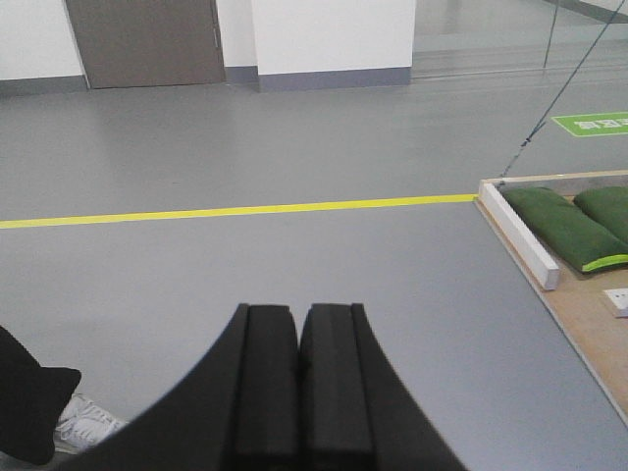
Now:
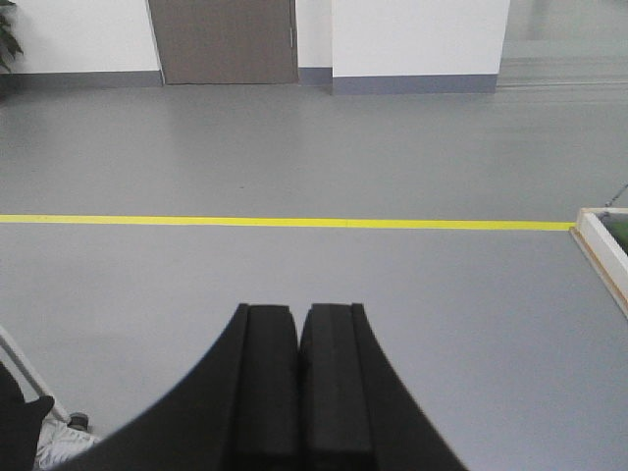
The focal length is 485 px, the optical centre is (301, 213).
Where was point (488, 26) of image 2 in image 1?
[398, 22]
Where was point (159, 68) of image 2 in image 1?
[82, 73]
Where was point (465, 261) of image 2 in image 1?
[383, 234]
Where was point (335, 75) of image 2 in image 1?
[260, 73]
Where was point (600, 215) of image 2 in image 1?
[496, 184]
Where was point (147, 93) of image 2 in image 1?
[72, 99]
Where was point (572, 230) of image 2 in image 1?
[475, 200]
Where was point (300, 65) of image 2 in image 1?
[226, 64]
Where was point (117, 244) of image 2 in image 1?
[48, 245]
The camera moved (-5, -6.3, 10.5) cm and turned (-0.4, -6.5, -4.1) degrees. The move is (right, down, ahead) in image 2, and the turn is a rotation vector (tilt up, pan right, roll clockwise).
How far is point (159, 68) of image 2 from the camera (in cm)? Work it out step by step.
In image 1: (82, 73)
Lens distortion: small
Without the rotation = (82, 73) rotated by (0.4, 6.5, 4.1) degrees = (155, 62)
Shift in y = 62 - 68 = -6 px, too small to triangulate
Estimated depth ~ 323.6 cm
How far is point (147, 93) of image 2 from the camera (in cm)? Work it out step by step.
In image 1: (72, 99)
Lens distortion: small
Without the rotation = (72, 99) rotated by (0.4, 6.5, 4.1) degrees = (144, 87)
Shift in y = 87 - 93 = -6 px, too small to triangulate
Estimated depth ~ 317.1 cm
